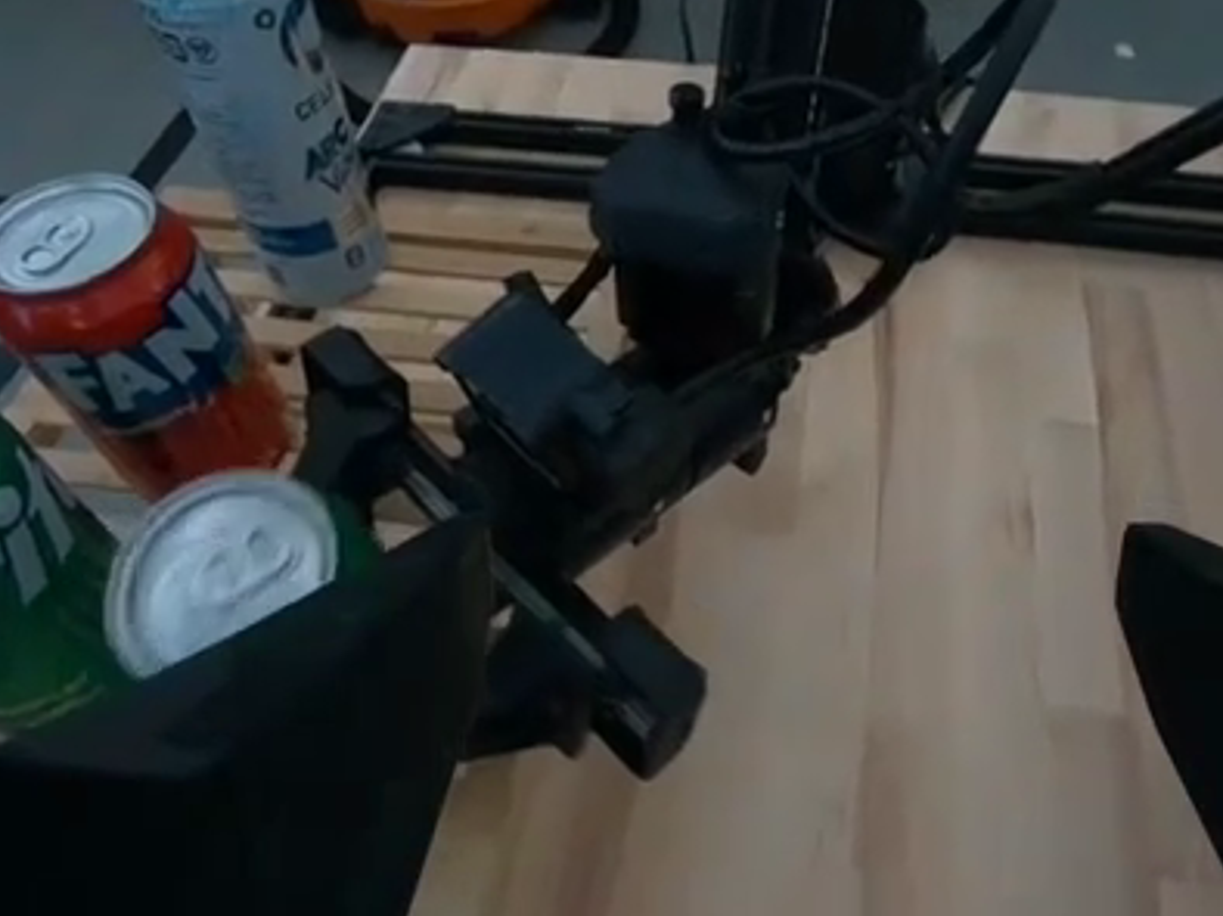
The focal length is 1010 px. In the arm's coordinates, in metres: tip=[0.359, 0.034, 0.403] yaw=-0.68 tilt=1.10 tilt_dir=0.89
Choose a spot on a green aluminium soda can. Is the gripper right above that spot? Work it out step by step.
Green aluminium soda can: pixel (246, 538)
Spot straight below the gripper: below the image
Gap right in the image ≈ -0.128 m
Gap up in the image ≈ 0.079 m
Image right, in the arm's axes = (cos(yaw), sin(yaw)) = (cos(-0.68), sin(-0.68)) = (0.778, -0.629)
Image up, in the arm's axes = (-sin(yaw), cos(yaw)) = (0.629, 0.778)
Move = gap right * image right + gap up * image up = -0.128 * (0.778, -0.629) + 0.079 * (0.629, 0.778) = (-0.050, 0.142) m
Target = tip + move = (0.359, 0.034) + (-0.050, 0.142) = (0.309, 0.176) m
Length of the move = sqrt((-0.050)^2 + 0.142^2) = 0.151 m
Lined up (within 0.02 m)? 0.151 >= 0.02, so no
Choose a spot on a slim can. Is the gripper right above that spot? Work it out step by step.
Slim can: pixel (225, 1)
Spot straight below the gripper: below the image
Gap right in the image ≈ -0.190 m
Gap up in the image ≈ 0.278 m
Image right, in the arm's axes = (cos(yaw), sin(yaw)) = (cos(-0.68), sin(-0.68)) = (0.778, -0.629)
Image up, in the arm's axes = (-sin(yaw), cos(yaw)) = (0.629, 0.778)
Move = gap right * image right + gap up * image up = -0.190 * (0.778, -0.629) + 0.278 * (0.629, 0.778) = (0.027, 0.336) m
Target = tip + move = (0.359, 0.034) + (0.027, 0.336) = (0.386, 0.370) m
Length of the move = sqrt(0.027^2 + 0.336^2) = 0.337 m
Lined up (within 0.02 m)? 0.337 >= 0.02, so no
